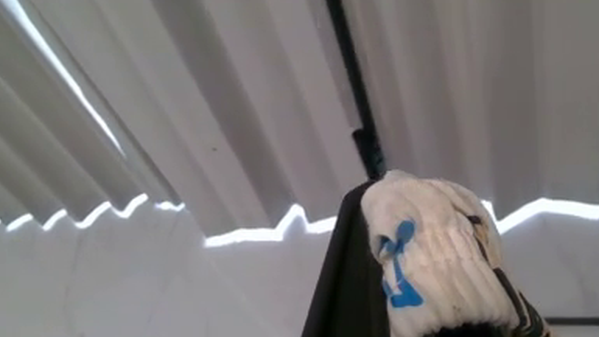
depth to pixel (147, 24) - 4 feet
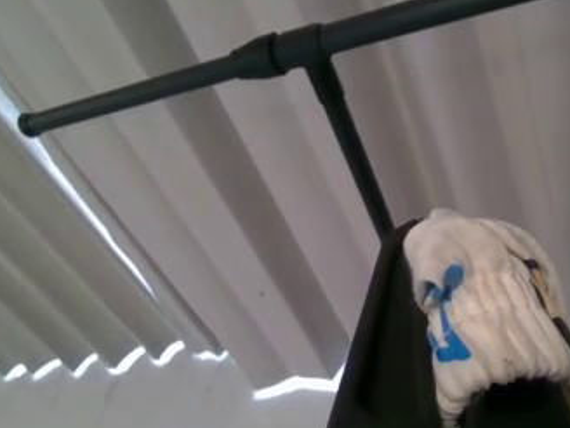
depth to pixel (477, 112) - 3 feet
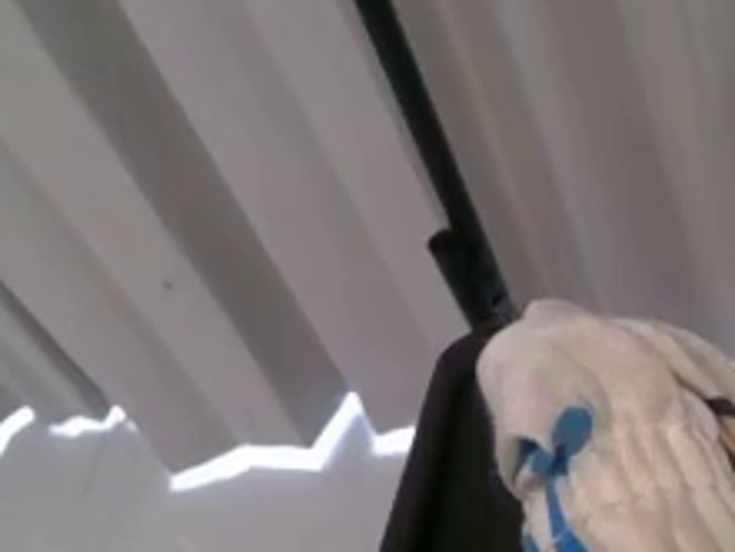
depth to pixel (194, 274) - 5 feet
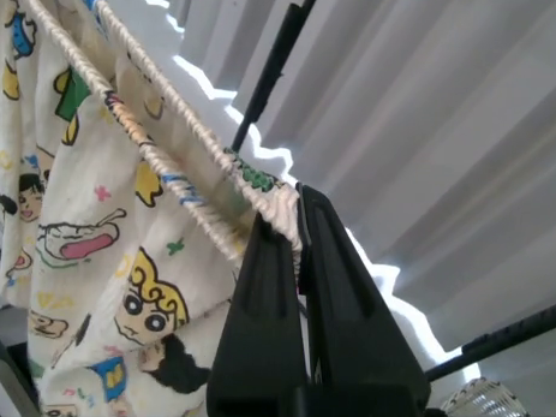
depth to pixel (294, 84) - 5 feet
